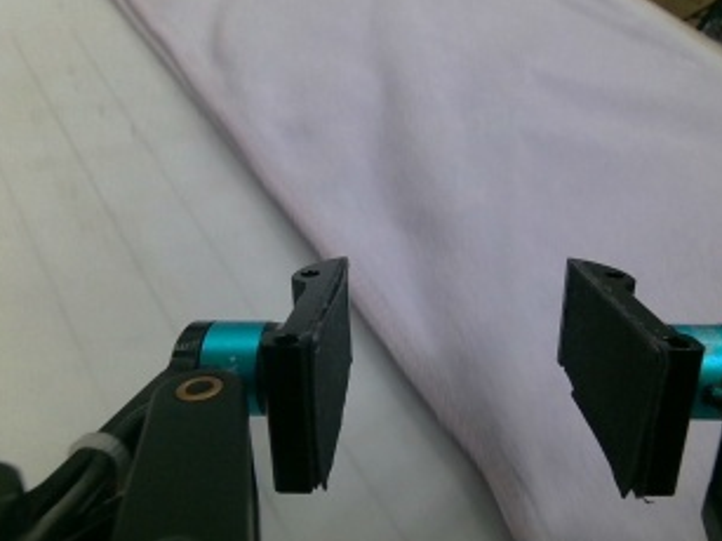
Input: Along the viewing direction, how far away is the spot at pixel 356,212? Reply in plain English.
Output: 17.5 centimeters from the camera.
Input: Along the viewing direction, how far away is the spot at pixel 318,417? Reply in plain English.
Output: 7.3 centimeters from the camera.
Input: Along the viewing direction, how far away is the spot at pixel 81,337? Reply in plain English.
Output: 12.7 centimeters from the camera.
Input: Along the viewing direction, how far away is the spot at pixel 321,476? Reply in plain English.
Output: 7.4 centimeters from the camera.
Input: Along the viewing direction, how far away is the spot at pixel 304,45? Reply in plain English.
Output: 24.1 centimeters from the camera.
